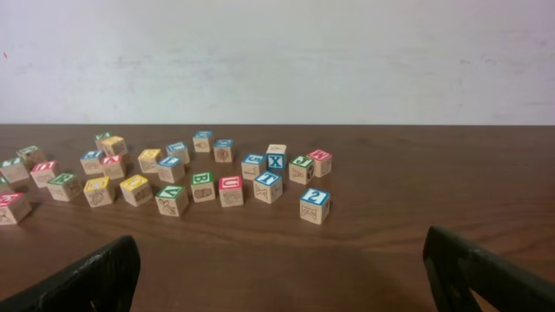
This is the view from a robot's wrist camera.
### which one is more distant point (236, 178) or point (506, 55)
Point (506, 55).

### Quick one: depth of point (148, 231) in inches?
13.9 inches.

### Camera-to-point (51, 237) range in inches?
13.8 inches.

